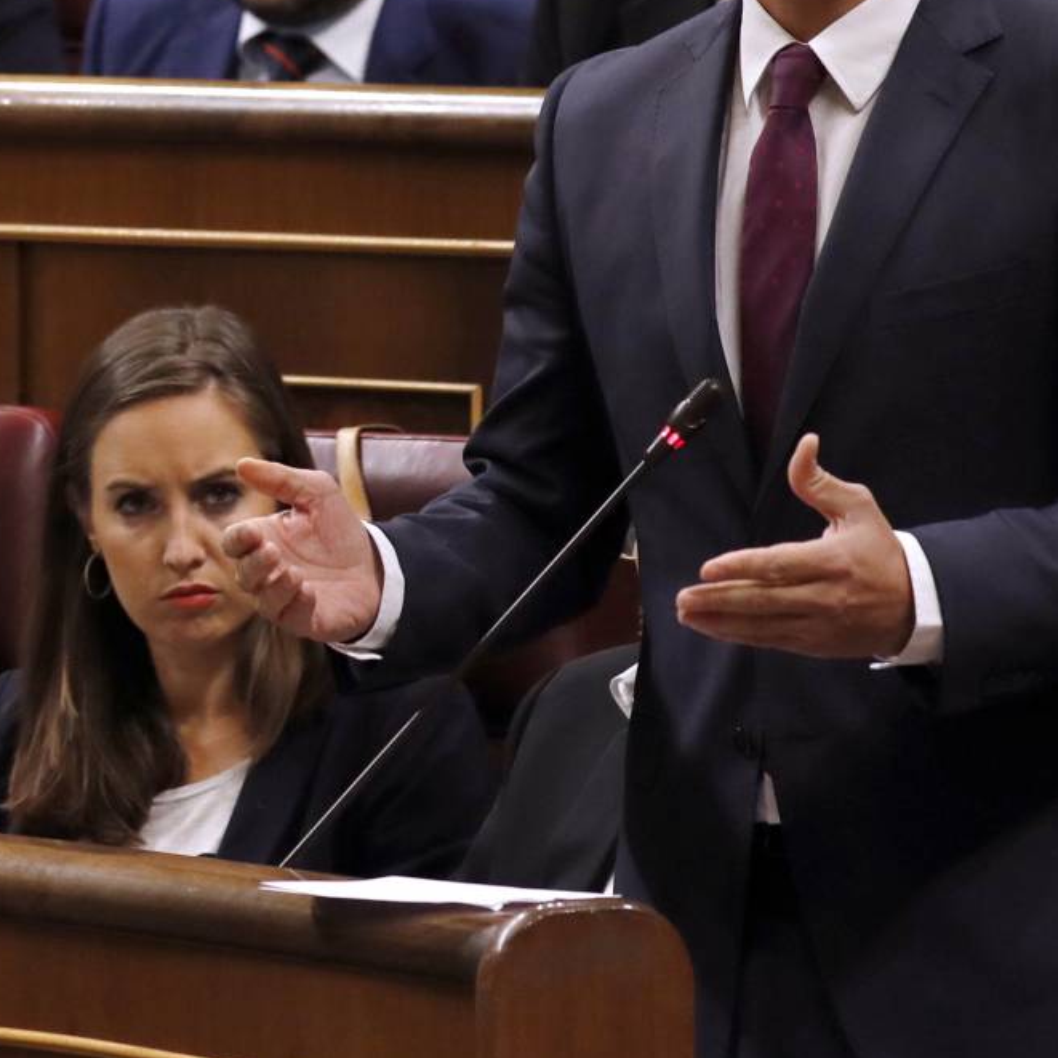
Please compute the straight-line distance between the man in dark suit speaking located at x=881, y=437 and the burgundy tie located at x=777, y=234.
~0.4 ft
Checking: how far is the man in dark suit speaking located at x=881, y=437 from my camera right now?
~11.4 ft
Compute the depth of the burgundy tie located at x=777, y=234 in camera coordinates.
~11.6 ft
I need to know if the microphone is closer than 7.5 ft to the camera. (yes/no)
no
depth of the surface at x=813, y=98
~11.7 ft
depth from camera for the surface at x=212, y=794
~13.3 ft
